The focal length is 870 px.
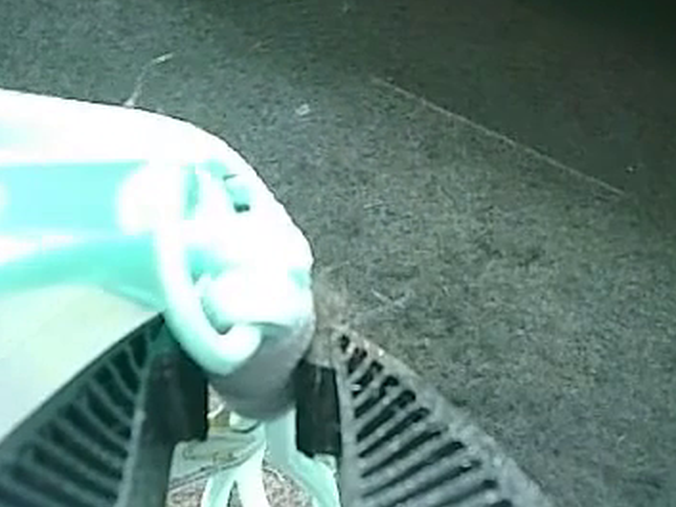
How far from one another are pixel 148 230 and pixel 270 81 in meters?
0.180

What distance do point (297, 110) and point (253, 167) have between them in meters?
0.027

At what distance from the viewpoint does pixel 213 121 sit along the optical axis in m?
0.281

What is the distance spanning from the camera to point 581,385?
0.798 ft

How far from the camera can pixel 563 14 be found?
306mm

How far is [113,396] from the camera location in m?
0.108

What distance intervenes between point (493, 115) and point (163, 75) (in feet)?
0.363

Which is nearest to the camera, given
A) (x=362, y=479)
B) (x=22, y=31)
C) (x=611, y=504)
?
(x=362, y=479)

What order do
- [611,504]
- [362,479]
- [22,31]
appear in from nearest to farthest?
[362,479] → [611,504] → [22,31]

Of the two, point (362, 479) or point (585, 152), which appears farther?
point (585, 152)

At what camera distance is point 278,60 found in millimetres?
293

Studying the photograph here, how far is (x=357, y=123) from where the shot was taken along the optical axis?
0.282m

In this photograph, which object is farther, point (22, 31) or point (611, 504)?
point (22, 31)

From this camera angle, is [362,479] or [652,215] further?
[652,215]

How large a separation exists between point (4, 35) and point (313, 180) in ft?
0.407

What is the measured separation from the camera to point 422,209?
0.876ft

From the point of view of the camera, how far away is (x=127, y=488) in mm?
95

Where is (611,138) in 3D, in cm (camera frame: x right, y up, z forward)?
(8.7, 3.7, 28.2)

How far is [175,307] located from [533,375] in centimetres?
15.1

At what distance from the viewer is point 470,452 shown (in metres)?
0.102

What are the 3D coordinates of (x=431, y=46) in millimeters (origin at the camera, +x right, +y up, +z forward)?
(32, 71, 298)

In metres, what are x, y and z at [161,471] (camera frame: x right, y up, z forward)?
(-0.021, -0.026, 0.106)

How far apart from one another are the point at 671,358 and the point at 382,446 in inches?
6.60
